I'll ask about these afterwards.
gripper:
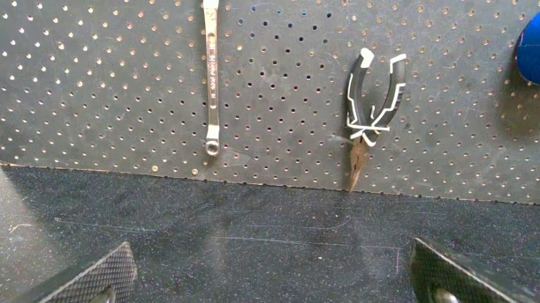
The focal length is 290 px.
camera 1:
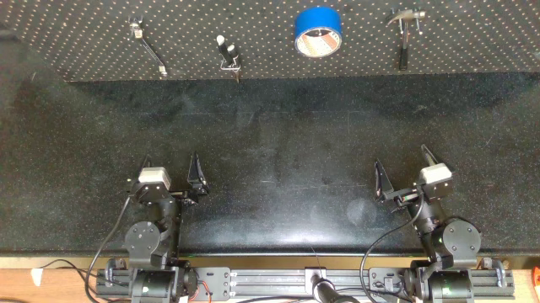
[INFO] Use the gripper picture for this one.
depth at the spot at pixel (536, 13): 29.1 cm
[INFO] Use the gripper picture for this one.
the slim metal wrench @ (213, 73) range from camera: 30.9 cm
